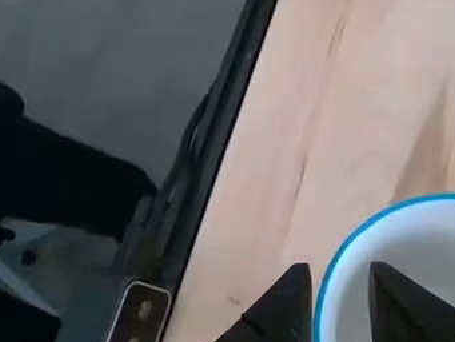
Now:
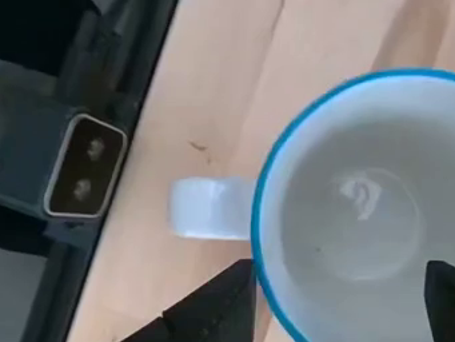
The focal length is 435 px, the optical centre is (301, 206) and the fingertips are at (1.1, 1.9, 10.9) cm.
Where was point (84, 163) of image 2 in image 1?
[135, 324]
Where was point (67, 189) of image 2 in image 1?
out of view
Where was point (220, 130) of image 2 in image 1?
[254, 282]
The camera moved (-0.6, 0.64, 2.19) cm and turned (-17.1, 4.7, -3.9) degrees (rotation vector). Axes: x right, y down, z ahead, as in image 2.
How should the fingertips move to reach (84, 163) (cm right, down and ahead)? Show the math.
Same point in image 1: (135, 324)
Lens distortion: small, but there's too little parallax to triangulate reliably
Depth ≈ 18.2 cm
Right of the camera = (x - centre x) * depth / focal length = (84 - 301) * 18.2 / 435 = -9.1 cm
Down from the camera = (y - centre y) * depth / focal length = (163 - 206) * 18.2 / 435 = -1.8 cm
From the fingertips = (right, down, depth) - fingertips = (-9.1, -1.8, 18.2) - (1.1, 1.9, 10.9) = (-10.2, -3.7, 7.3) cm
Between the fingers? no
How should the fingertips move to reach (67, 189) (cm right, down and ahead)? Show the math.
Same point in image 1: out of view, so can't triangulate
Depth ≈ 17.6 cm
Right of the camera = (x - centre x) * depth / focal length = (67 - 301) * 17.6 / 435 = -9.5 cm
Down from the camera = (y - centre y) * depth / focal length = (189 - 206) * 17.6 / 435 = -0.7 cm
From the fingertips = (right, down, depth) - fingertips = (-9.5, -0.7, 17.6) - (1.1, 1.9, 10.9) = (-10.6, -2.6, 6.7) cm
Between the fingers? no
